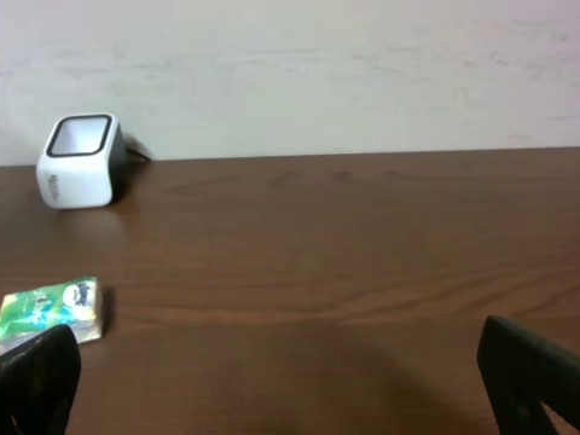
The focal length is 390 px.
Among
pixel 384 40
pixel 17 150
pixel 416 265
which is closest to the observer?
pixel 416 265

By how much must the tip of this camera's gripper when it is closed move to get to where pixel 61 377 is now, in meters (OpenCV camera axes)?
(-0.047, 0.002, -0.009)

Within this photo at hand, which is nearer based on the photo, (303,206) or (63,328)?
(63,328)

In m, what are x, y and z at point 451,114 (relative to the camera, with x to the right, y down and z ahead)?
(0.238, -0.153, 0.588)

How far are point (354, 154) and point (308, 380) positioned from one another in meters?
0.409

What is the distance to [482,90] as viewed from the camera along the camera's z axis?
0.572 metres

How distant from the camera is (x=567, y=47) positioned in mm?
548

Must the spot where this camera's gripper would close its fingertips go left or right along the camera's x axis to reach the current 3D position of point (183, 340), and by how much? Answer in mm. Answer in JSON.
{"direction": "left", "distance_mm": 79}

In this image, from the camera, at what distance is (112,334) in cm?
30.8

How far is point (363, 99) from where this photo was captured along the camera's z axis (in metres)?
0.571

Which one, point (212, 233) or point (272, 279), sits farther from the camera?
point (212, 233)

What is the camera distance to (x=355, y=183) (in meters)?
0.526

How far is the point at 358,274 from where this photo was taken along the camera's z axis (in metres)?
0.365

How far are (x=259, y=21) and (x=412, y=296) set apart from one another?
0.395 meters

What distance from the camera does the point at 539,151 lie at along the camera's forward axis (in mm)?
600

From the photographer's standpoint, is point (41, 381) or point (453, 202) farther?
point (453, 202)

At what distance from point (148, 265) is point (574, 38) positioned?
0.621 metres

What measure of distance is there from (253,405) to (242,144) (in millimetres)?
418

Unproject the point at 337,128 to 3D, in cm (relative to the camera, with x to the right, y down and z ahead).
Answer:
(7.1, -13.3, 59.0)

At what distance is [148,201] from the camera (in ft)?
1.624

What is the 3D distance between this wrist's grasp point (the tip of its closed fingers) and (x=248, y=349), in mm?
211

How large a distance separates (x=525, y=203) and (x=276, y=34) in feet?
1.232

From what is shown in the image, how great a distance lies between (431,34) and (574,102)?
246 millimetres

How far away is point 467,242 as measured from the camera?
408 mm

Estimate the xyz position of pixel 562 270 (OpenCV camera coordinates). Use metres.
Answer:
(0.248, 0.048, 0.367)

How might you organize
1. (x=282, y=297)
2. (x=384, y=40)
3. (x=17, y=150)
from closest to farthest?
1. (x=282, y=297)
2. (x=384, y=40)
3. (x=17, y=150)

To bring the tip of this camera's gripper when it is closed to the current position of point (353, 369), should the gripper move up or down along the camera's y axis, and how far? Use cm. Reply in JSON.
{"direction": "down", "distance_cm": 7.3}
